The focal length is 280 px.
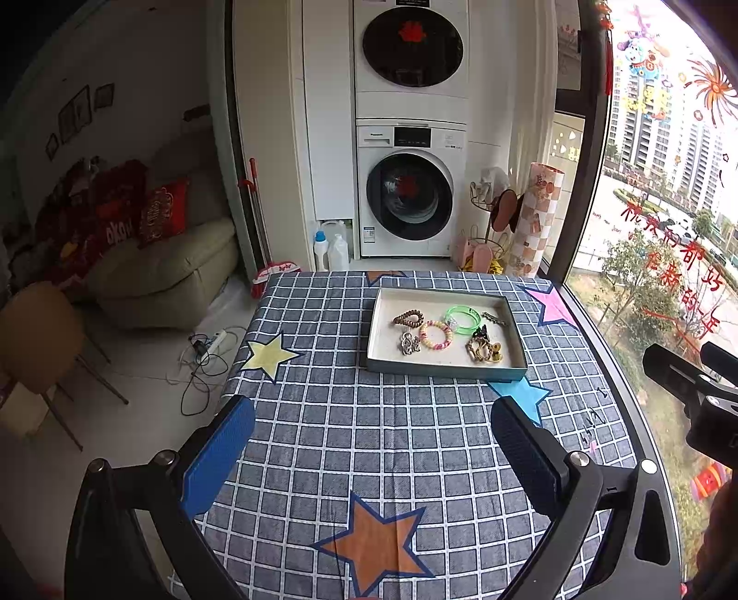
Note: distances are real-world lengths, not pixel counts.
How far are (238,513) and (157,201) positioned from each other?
1699 mm

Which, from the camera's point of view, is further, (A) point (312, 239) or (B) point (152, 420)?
(A) point (312, 239)

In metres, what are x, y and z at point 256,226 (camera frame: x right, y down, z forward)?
(-0.562, -0.434, 1.262)

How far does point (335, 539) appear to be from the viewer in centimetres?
28.2

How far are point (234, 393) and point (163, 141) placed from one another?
6.405 ft

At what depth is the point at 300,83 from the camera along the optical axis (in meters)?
1.002

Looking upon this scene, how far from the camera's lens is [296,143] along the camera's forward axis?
1054mm

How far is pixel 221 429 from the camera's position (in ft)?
0.273

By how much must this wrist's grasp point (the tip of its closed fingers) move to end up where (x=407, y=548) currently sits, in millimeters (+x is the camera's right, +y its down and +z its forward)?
(46, 262, 140)

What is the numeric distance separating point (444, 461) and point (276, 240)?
1272mm

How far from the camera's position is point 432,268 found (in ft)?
5.637

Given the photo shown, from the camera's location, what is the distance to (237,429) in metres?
0.094

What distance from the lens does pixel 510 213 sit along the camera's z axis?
4.094ft

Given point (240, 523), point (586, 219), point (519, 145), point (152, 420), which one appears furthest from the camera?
point (519, 145)

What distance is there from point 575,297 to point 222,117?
1.945 meters

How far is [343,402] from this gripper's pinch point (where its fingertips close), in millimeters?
336

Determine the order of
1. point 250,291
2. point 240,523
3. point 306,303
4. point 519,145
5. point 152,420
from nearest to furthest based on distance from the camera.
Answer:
1. point 240,523
2. point 306,303
3. point 152,420
4. point 519,145
5. point 250,291

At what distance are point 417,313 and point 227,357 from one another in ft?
3.382

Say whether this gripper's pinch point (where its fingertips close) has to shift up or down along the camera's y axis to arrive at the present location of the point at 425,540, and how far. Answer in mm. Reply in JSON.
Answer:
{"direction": "down", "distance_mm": 255}

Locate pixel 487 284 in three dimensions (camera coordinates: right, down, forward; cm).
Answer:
(29.5, -7.9, 68.1)

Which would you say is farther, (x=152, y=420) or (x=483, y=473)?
(x=152, y=420)

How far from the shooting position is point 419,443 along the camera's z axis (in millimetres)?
390

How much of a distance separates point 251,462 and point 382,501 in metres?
0.201

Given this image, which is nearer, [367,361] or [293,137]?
[367,361]

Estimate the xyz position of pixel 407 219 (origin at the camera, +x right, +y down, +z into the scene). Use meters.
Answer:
(0.199, -0.533, 1.505)

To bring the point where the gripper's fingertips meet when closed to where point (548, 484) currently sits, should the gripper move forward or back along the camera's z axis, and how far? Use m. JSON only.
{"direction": "back", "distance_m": 0.069}

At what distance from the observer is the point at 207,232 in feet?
3.747
